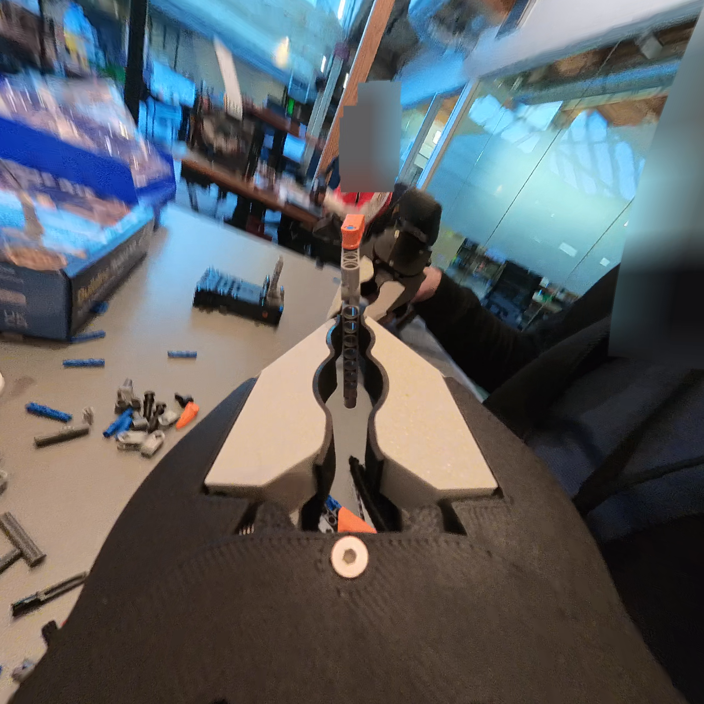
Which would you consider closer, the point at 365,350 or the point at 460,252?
the point at 365,350

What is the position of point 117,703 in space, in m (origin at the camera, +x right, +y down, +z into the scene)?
(-0.029, 0.043, 0.036)

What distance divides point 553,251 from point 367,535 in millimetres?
2625

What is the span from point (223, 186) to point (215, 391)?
162.1 cm

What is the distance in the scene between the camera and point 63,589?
13.2 centimetres

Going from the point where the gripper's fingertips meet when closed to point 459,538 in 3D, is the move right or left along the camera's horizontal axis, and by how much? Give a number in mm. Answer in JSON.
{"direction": "right", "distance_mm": 19}

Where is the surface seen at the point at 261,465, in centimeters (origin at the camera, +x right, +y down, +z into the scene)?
(-2.1, 2.6, 6.8)

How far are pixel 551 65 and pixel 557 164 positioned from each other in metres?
1.803

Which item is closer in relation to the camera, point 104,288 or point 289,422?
point 289,422

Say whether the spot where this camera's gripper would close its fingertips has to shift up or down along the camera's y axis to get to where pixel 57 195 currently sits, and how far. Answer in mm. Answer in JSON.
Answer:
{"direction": "up", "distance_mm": 142}

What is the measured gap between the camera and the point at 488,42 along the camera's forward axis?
10.936ft

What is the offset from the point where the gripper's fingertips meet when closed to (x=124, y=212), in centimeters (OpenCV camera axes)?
(-26.1, -14.5, 18.8)

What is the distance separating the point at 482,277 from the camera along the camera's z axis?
3.716 m

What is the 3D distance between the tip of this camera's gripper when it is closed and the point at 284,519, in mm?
107

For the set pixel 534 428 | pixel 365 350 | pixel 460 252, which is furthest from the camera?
pixel 460 252

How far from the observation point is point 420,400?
0.283 ft

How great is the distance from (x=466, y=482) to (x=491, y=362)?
0.444 metres

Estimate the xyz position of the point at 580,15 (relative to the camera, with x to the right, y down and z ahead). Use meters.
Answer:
(1.764, -2.597, 2.283)

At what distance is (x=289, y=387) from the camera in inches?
3.58

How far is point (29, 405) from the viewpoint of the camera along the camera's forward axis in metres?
0.183

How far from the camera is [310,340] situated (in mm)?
114

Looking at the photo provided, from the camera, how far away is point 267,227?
2.380 meters

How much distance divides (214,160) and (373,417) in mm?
1925

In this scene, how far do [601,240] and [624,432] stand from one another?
7.233 ft

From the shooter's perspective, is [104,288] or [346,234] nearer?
[346,234]

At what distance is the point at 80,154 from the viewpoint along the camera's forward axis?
1.107 feet

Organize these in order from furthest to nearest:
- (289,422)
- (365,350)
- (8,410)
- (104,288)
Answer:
(104,288) > (8,410) > (365,350) > (289,422)
